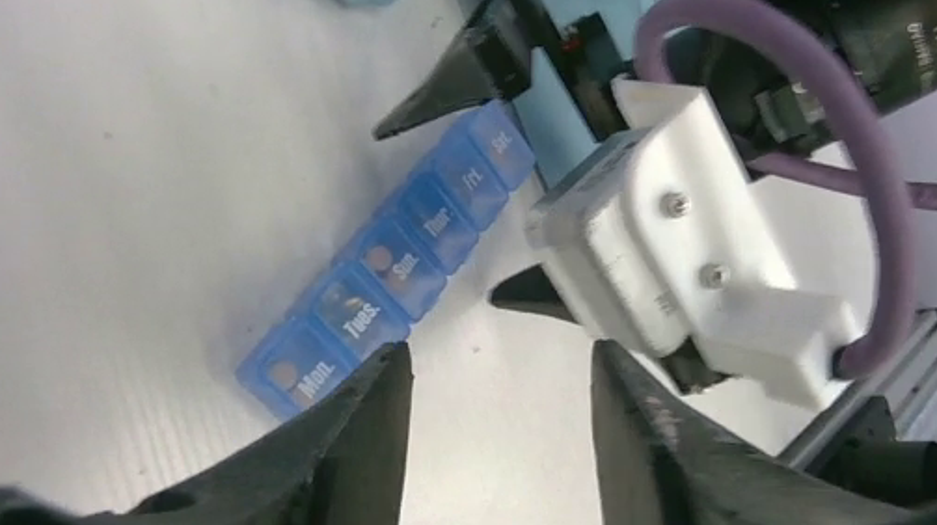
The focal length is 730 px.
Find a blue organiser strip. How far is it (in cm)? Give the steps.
Pixel: (382, 283)
Opposite edges: (358, 233), (435, 301)
Size in the image = √((435 − 358)² + (301 − 233)²) = 103 px
Real size ≈ 4.1 cm
Distance = focal length × real size / size in the image = 730 × 4.1 / 103 = 29.1 cm
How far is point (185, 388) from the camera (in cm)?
24.3
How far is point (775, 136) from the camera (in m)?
0.22
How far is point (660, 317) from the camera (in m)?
0.16
